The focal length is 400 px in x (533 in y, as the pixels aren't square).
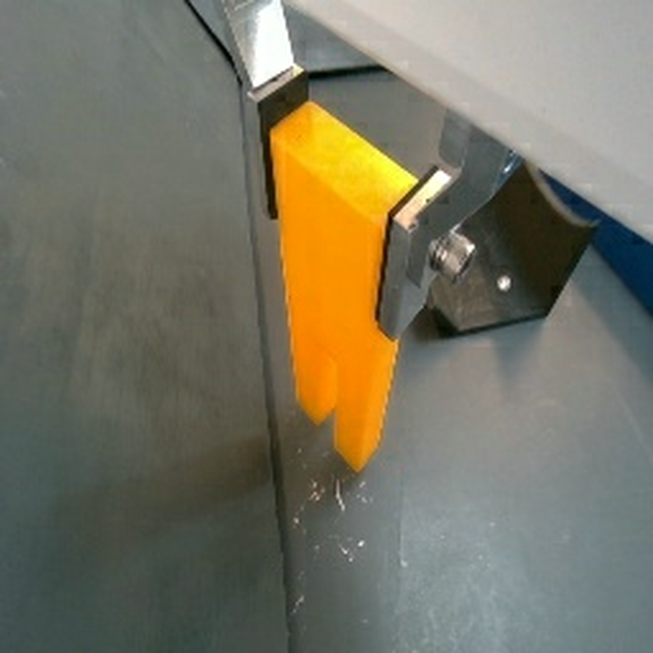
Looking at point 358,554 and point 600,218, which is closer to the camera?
point 358,554

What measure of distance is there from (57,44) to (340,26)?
0.281 metres

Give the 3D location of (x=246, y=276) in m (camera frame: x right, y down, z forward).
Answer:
(-0.057, -0.029, 0.313)

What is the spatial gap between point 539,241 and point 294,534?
0.241m

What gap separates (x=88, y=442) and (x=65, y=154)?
13.9 centimetres

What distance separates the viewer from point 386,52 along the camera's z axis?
0.258ft

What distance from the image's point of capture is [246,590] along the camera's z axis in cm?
20.5

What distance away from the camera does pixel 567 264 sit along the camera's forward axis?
27.8 centimetres

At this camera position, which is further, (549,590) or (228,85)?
(228,85)

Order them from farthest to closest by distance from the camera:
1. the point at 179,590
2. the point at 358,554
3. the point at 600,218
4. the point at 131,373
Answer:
the point at 600,218 > the point at 358,554 > the point at 131,373 > the point at 179,590

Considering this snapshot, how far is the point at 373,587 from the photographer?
23.1 cm

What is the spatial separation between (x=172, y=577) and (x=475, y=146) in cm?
18.1

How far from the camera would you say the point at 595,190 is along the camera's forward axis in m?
0.064

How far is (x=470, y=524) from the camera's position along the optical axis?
0.246m

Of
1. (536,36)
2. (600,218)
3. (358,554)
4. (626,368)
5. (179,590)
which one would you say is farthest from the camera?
(600,218)

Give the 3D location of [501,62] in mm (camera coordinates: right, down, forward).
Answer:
(30, -33, 65)

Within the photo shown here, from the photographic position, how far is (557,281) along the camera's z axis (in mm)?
290

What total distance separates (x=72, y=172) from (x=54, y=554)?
0.165m

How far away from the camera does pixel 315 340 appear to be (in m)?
0.189

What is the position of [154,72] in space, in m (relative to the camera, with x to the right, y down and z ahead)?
(-0.142, -0.164, 0.340)

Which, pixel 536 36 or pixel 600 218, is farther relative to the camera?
pixel 600 218

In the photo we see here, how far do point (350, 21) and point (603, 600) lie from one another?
0.270 metres

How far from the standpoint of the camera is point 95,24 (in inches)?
12.17
